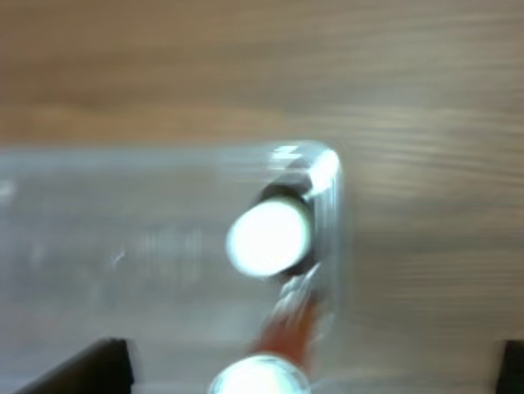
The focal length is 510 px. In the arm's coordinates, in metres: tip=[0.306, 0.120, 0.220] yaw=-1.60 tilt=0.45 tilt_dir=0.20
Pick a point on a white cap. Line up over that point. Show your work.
White cap: pixel (270, 233)
Going straight down, the gripper lands at: (347, 238)
Gap right in the picture ≈ -0.028 m
Gap up in the picture ≈ 0.013 m
Picture right, in the arm's axes = (cos(yaw), sin(yaw)) = (cos(-1.60), sin(-1.60)) = (-0.029, -1.000)
Picture up, in the arm's axes = (-sin(yaw), cos(yaw)) = (1.000, -0.029)
Move = gap right * picture right + gap up * picture up = -0.028 * (-0.029, -1.000) + 0.013 * (1.000, -0.029) = (0.014, 0.028) m
New position = tip + move = (0.306, 0.120) + (0.014, 0.028) = (0.320, 0.148) m
Length of the move = sqrt(0.014^2 + 0.028^2) = 0.031 m
Lined up before moving (within 0.02 m)? 0.031 >= 0.02, so no
